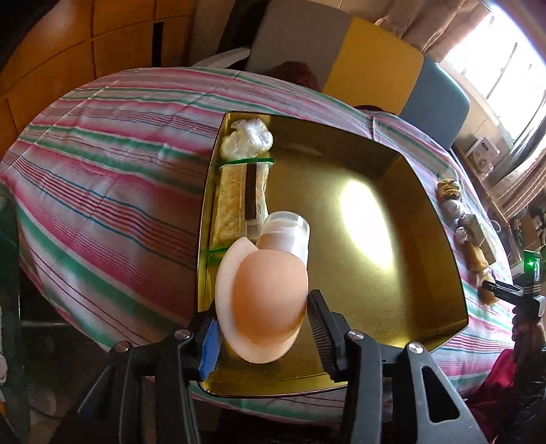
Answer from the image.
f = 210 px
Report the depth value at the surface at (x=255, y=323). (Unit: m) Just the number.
0.096
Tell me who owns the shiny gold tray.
I can't tell from the photo who owns the tray.
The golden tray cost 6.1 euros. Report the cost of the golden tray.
6.1 euros
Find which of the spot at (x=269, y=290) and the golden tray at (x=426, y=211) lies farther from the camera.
golden tray
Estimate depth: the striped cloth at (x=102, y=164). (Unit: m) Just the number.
0.202
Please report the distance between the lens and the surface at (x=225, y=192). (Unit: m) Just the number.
0.188
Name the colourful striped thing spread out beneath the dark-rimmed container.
A striped cloth
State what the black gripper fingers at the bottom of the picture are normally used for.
Grasping and holding objects
